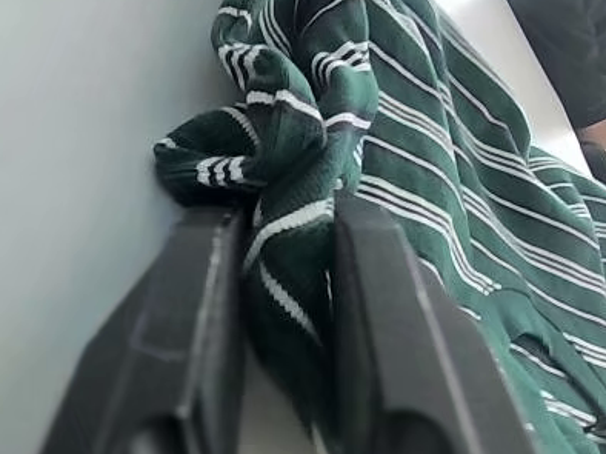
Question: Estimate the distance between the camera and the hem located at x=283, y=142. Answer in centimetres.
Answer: 8.5 cm

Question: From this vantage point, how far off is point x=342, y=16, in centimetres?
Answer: 12.2 cm

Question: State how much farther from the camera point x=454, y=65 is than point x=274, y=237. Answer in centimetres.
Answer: 13.9 cm

